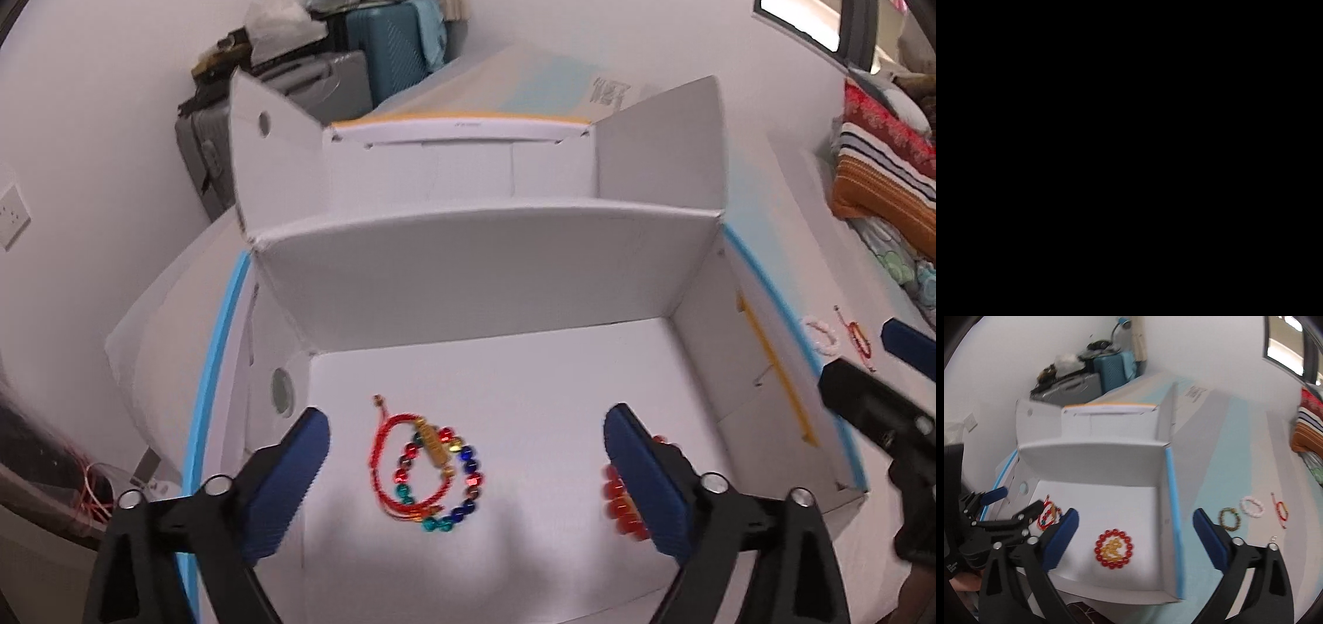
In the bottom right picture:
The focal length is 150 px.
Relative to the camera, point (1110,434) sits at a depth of 18 in.
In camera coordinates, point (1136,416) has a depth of 18 in.
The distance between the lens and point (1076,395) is 29 in.
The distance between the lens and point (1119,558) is 9 in.
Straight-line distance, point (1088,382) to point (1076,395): 5 in.
